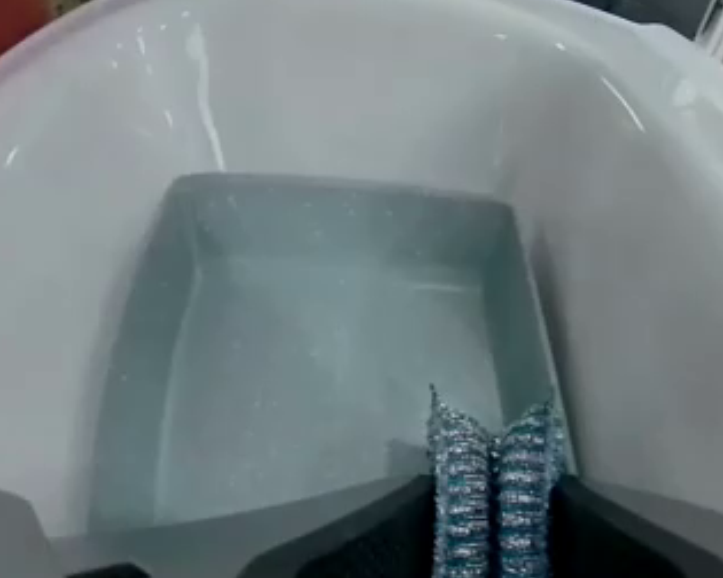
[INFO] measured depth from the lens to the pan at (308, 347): 159 millimetres
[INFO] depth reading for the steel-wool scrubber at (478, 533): 69 millimetres
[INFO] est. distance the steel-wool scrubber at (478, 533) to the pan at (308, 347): 107 millimetres
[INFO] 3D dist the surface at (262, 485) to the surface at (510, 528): 99 millimetres
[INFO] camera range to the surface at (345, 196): 155 millimetres
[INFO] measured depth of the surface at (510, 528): 66 millimetres
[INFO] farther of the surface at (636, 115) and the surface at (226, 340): the surface at (226, 340)
